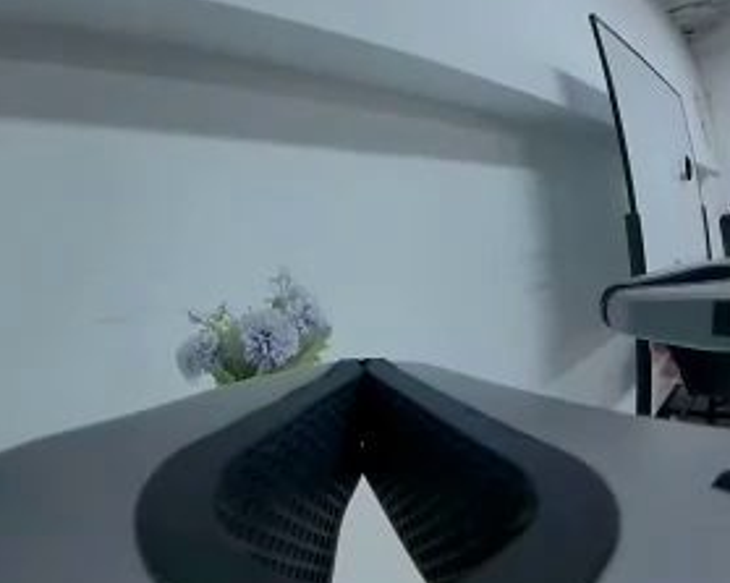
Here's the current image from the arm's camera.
[request] the spot at (644, 166) vs the spot at (341, 286), which is further away
A: the spot at (644, 166) B: the spot at (341, 286)
[reply] A
[request] Tell me how far into the scene the spot at (493, 194) sits, measured from the camera.
A: 25.2 inches B: 112.3 inches C: 68.2 inches D: 41.4 inches
[reply] D
[request] Let me know the depth of the spot at (464, 215).
A: 38.4 inches B: 80.5 inches
[reply] A
[request] Of the spot at (399, 239) and the spot at (92, 199), which one is farther from the camera?
A: the spot at (399, 239) B: the spot at (92, 199)
[reply] A
[request] how far the spot at (493, 194) from the spot at (644, 166)
A: 36.6 inches B: 19.1 inches
[reply] B
